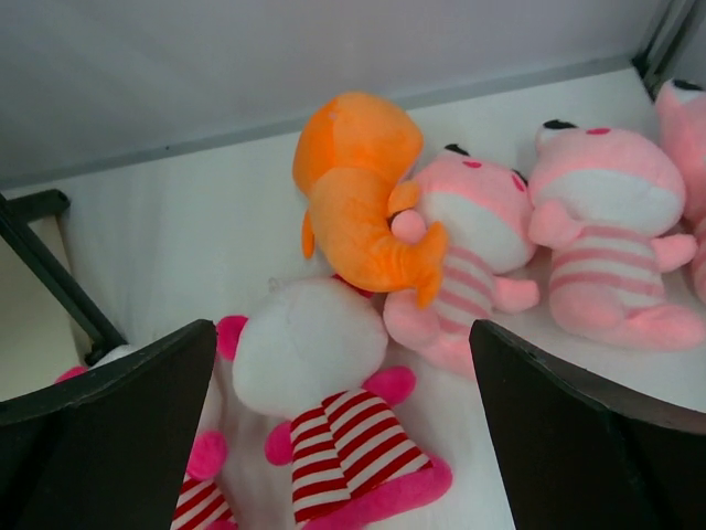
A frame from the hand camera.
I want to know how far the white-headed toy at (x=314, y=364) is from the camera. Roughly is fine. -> Around 31 centimeters.
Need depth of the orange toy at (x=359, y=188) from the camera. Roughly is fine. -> Approximately 33 centimeters.
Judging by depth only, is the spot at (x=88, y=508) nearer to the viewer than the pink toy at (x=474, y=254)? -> yep
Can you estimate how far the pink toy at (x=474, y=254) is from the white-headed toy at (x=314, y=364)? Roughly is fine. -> Best guess: 14 centimeters.
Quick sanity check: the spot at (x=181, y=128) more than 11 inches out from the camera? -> yep
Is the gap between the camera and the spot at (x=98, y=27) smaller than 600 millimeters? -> yep
